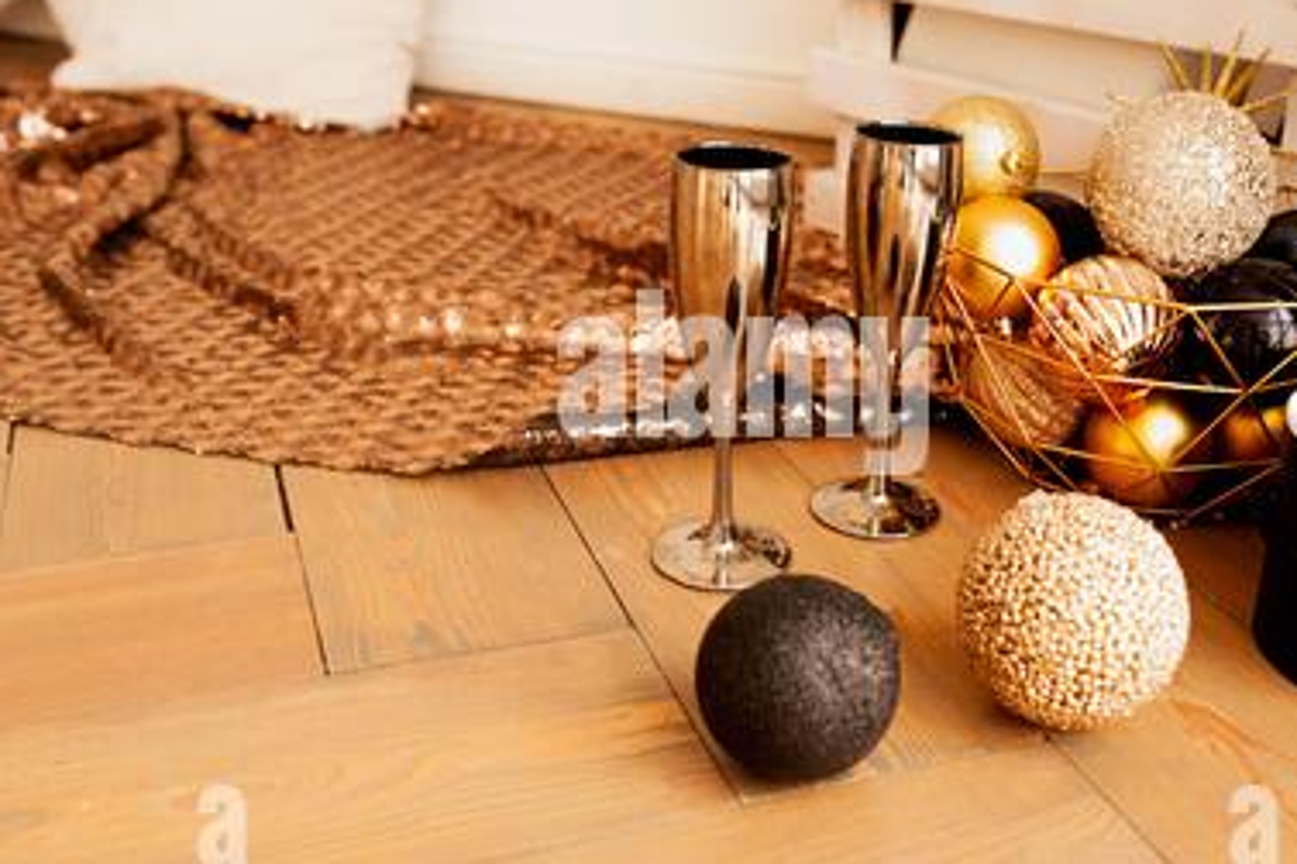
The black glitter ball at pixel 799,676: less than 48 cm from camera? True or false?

False

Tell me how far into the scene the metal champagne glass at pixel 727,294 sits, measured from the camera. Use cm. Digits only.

108.9

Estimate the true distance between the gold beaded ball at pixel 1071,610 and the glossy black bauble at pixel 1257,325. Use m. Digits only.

0.254

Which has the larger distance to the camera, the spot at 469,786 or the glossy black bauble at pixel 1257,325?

glossy black bauble at pixel 1257,325

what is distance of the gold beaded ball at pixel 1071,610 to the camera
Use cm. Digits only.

98.9

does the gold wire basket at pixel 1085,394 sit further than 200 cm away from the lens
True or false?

False

